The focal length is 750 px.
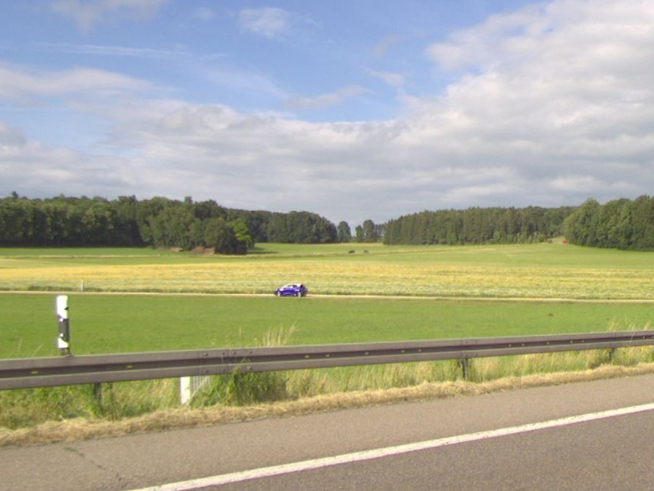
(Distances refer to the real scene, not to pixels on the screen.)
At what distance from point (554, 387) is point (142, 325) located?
4281 cm

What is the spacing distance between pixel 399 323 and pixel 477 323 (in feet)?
18.1

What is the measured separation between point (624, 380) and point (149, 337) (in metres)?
34.2

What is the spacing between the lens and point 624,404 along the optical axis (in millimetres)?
9489

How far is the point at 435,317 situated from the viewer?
5732 cm

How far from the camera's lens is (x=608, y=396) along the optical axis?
10.2 meters

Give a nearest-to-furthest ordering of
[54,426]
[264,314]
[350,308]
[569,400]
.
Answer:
[54,426], [569,400], [264,314], [350,308]

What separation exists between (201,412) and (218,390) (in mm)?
869

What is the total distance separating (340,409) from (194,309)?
6146 cm

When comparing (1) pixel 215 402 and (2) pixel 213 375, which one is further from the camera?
(2) pixel 213 375

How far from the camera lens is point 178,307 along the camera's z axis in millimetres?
73837

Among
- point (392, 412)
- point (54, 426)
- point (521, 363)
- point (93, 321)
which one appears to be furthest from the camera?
point (93, 321)

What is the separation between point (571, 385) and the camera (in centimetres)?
1142

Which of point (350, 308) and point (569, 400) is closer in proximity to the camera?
point (569, 400)

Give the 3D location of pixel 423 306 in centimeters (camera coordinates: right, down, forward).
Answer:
(969, 580, 7316)

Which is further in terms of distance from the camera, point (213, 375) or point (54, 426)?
point (213, 375)

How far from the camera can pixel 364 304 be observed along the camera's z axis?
7932 cm

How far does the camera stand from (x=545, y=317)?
5654 centimetres

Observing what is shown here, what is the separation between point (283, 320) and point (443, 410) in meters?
46.1

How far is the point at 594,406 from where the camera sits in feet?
30.3

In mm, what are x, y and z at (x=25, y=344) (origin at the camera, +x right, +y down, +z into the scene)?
(-15038, 4852, 39609)

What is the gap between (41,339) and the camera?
4180cm

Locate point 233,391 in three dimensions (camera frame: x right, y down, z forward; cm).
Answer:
(-113, 176, 945)
